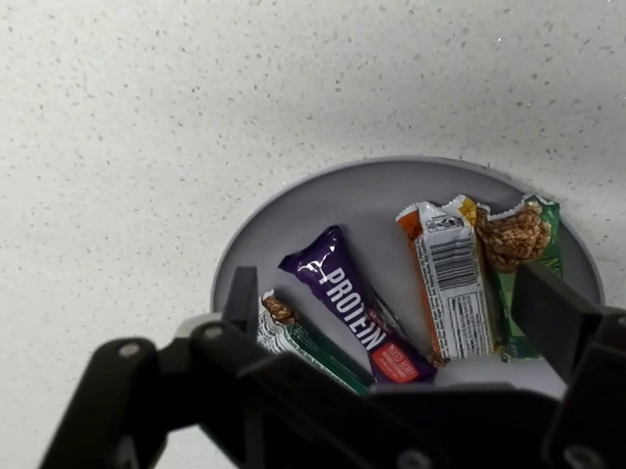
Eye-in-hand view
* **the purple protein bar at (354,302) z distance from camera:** 30.7cm
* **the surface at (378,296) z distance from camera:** 33.6cm
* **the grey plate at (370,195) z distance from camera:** 30.0cm
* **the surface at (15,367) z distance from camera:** 42.4cm
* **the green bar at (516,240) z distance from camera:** 27.7cm
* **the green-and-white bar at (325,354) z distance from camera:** 35.0cm
